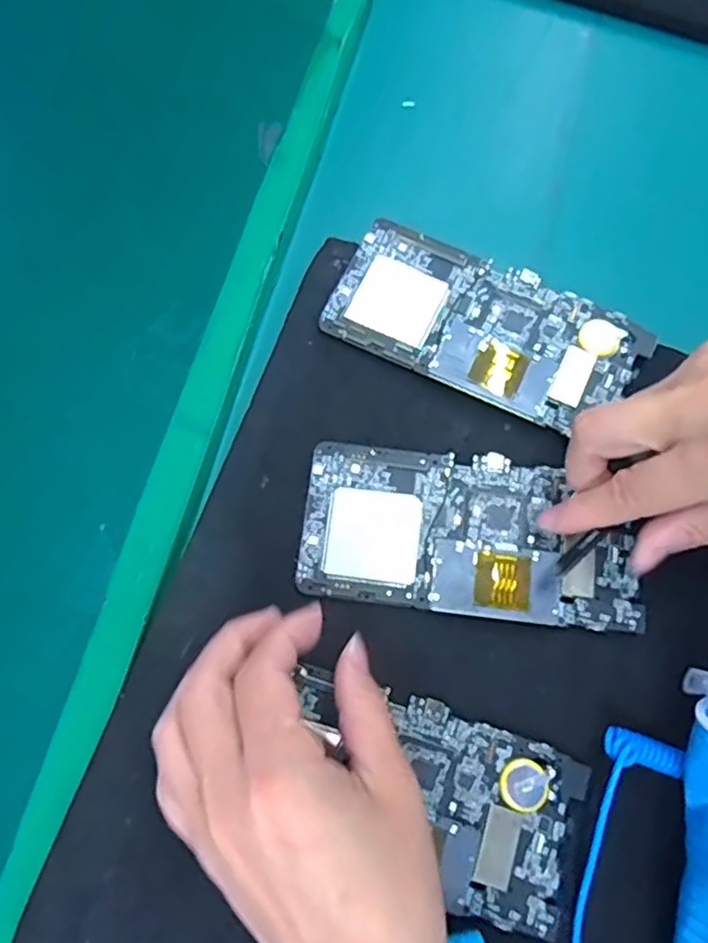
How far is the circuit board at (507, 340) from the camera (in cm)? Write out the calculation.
Endpoints: (346, 267), (626, 388)
Physical span ≈ 15.2 cm
Span in pixels = √((626 − 346)² + (388 − 267)²) = 305 px
Focal length ≈ 670 px
Depth = focal length × physical span ÷ span in pixels = 670 × 15.2 ÷ 305 = 33.4 cm
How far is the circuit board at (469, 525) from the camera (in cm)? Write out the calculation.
Endpoints: (303, 514), (631, 552)
Physical span ≈ 15.2 cm
Span in pixels = √((631 − 303)² + (552 − 514)²) = 330 px
Depth = focal length × physical span ÷ span in pixels = 670 × 15.2 ÷ 330 = 30.9 cm
